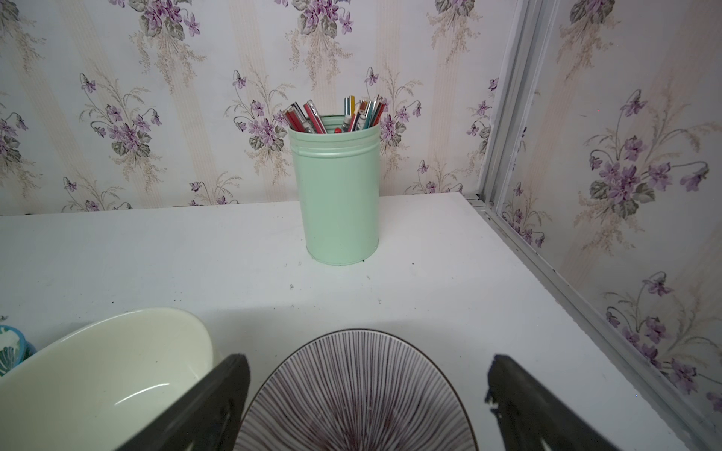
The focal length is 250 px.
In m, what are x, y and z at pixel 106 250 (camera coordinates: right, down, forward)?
(-0.366, 0.035, 0.360)

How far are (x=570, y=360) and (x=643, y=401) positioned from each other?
47 millimetres

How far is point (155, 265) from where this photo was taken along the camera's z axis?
33.3cm

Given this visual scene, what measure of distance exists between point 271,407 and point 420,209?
36.3 cm

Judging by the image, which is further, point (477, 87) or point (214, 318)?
point (477, 87)

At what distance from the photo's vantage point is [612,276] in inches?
12.26

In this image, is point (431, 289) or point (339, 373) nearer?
point (339, 373)

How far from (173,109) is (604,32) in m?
0.62

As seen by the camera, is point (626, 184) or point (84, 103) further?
point (84, 103)

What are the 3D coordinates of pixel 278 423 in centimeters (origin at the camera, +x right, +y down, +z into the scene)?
(-4.8, 10.4, 14.1)

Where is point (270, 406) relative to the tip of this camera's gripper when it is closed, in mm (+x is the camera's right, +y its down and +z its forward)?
(-52, 43, 44)

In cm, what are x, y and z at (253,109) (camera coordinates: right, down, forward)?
(-18.8, -18.3, 43.4)

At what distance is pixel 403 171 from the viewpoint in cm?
50.7

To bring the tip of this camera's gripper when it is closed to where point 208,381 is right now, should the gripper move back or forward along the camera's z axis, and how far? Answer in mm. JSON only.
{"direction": "back", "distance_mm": 19}

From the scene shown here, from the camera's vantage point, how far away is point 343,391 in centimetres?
16.6

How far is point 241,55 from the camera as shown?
15.67 inches

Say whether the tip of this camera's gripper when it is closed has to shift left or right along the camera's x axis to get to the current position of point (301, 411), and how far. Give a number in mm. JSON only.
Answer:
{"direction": "left", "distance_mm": 38}

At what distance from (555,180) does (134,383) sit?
52.2 centimetres

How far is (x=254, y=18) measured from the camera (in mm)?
379

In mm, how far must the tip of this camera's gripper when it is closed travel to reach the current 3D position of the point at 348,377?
85

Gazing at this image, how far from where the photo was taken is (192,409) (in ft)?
0.22

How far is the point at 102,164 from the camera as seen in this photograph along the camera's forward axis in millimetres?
454

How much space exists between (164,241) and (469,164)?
548 millimetres

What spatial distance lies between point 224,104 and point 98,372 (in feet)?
1.29

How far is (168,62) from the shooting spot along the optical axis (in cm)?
39.6

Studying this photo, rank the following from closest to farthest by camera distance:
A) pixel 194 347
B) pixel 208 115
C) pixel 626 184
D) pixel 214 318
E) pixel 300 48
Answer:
pixel 194 347 < pixel 214 318 < pixel 626 184 < pixel 300 48 < pixel 208 115

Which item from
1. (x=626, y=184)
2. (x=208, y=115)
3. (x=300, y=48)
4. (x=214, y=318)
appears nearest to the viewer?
(x=214, y=318)
